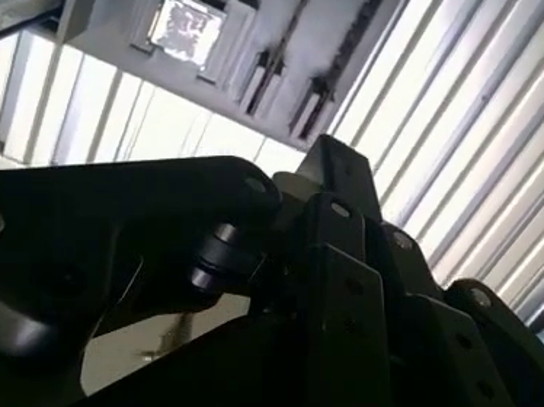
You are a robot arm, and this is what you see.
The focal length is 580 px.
how far between pixel x=122, y=231 and pixel x=416, y=263
Options: 0.06 m | 0.48 m | 0.12 m | 0.24 m

0.06 m

how far between pixel x=237, y=2 and pixel x=22, y=198
Options: 0.13 m | 0.27 m | 0.07 m

0.27 m

how far between pixel x=282, y=95 and pixel x=12, y=183
Options: 0.28 m | 0.14 m | 0.07 m

0.28 m

